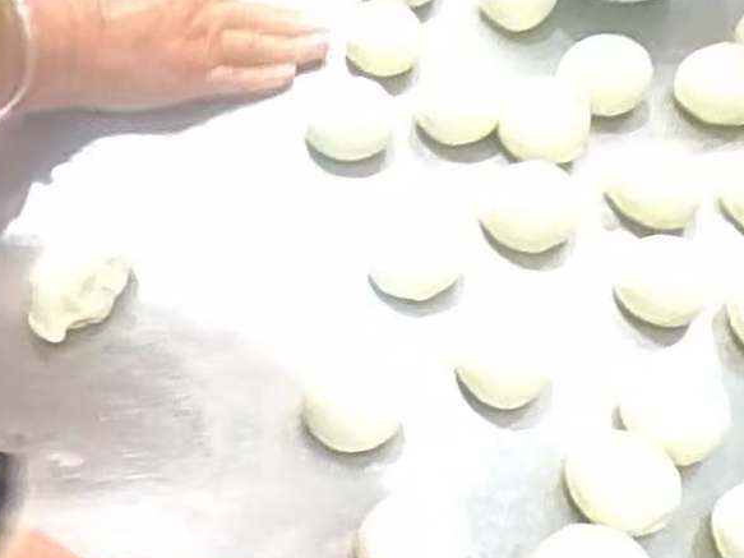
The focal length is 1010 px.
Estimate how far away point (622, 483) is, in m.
0.490
